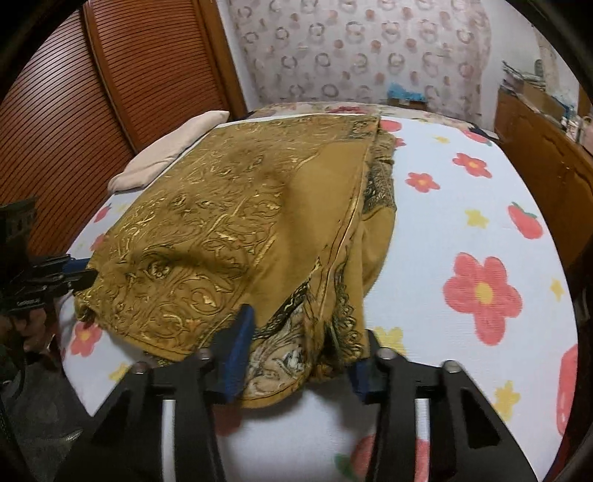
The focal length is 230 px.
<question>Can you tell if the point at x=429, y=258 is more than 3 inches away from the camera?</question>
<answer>Yes</answer>
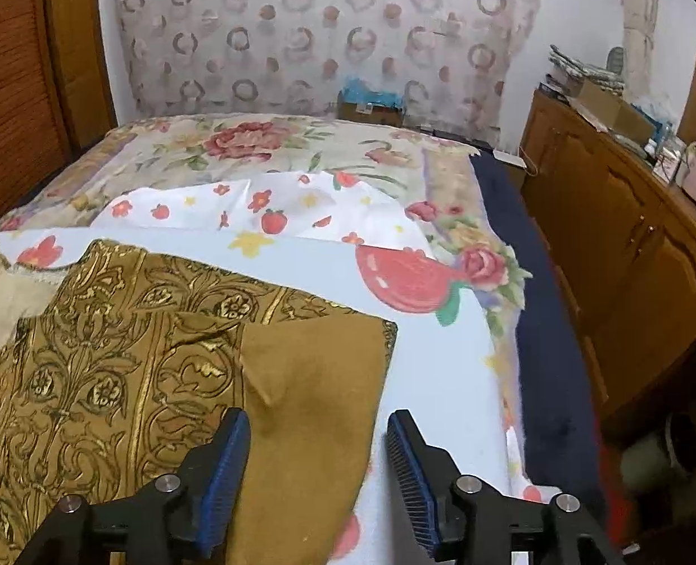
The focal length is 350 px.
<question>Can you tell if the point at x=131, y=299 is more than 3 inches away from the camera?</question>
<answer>Yes</answer>
